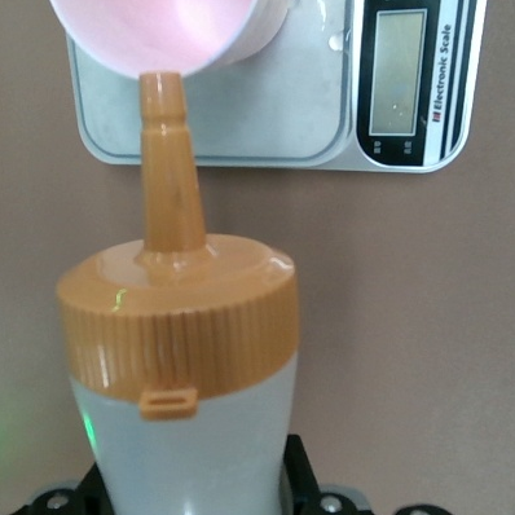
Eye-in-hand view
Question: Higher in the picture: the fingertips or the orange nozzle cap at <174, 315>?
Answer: the orange nozzle cap at <174, 315>

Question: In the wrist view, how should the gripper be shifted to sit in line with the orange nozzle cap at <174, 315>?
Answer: 1 millimetre left, then 64 millimetres up

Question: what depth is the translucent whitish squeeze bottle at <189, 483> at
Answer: 93 millimetres

